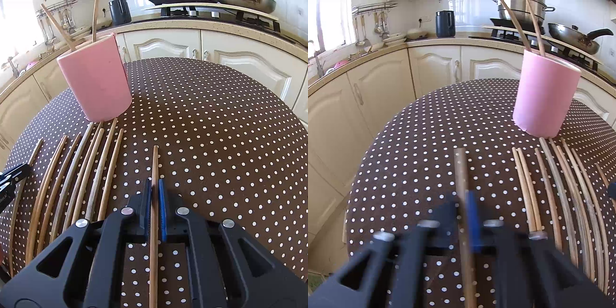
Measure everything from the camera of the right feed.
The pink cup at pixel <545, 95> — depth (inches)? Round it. 6 inches.
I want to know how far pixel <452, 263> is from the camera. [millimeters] 91 millimeters.
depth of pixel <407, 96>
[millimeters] 941 millimeters.
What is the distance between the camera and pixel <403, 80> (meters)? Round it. 0.84 meters.
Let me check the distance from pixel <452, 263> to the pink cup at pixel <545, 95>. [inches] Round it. 8 inches.
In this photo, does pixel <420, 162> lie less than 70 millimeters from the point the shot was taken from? Nope.
